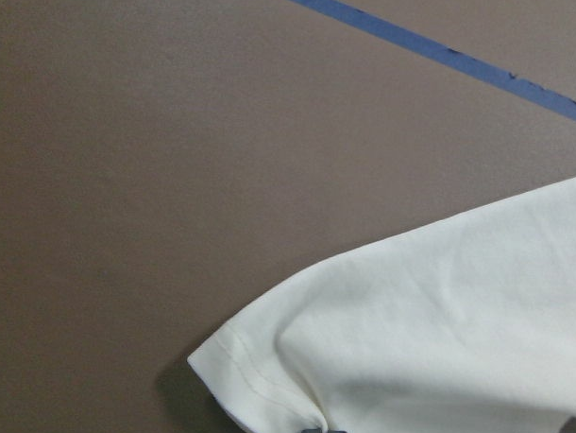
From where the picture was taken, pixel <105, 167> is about 18.6 cm away.
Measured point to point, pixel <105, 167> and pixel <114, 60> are 5.2 cm apart.
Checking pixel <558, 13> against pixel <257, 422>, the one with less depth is pixel <257, 422>.
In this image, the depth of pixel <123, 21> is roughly 20.5 cm.
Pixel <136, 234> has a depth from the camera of 17.9 cm.
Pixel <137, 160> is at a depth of 18.7 cm.
